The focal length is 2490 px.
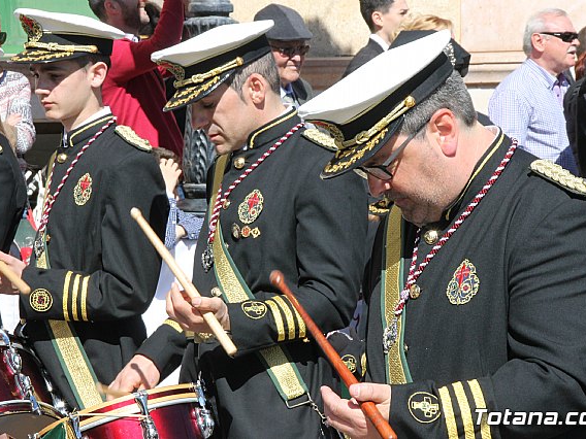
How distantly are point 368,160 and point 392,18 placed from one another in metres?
10.5

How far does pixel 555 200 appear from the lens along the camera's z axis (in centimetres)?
608

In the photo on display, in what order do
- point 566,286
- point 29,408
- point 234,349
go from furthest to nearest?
point 29,408 > point 234,349 > point 566,286

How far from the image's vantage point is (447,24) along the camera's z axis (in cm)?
1426

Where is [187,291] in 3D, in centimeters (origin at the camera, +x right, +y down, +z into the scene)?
(-32, 22, 755)

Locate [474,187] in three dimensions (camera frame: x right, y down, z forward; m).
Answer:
(0.46, -0.08, 6.37)

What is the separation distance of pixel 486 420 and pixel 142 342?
3.63 m

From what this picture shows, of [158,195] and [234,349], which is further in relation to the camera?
[158,195]

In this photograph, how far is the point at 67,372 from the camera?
9.28 metres

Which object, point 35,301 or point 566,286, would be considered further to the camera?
point 35,301

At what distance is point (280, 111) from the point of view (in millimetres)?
8664

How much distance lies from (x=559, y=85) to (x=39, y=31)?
691cm

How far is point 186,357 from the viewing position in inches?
346

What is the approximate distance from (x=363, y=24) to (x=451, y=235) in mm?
13765

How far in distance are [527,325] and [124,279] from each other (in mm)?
3298

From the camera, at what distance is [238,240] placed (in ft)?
27.3

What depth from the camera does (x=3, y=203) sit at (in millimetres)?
10027

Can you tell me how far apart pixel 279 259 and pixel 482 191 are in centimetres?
189

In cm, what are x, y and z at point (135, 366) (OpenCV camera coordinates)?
(-56, 52, 883)

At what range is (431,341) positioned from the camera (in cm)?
637

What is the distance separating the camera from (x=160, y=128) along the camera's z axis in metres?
15.4

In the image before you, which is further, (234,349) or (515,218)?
(234,349)

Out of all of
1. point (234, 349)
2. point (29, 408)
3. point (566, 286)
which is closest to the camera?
point (566, 286)
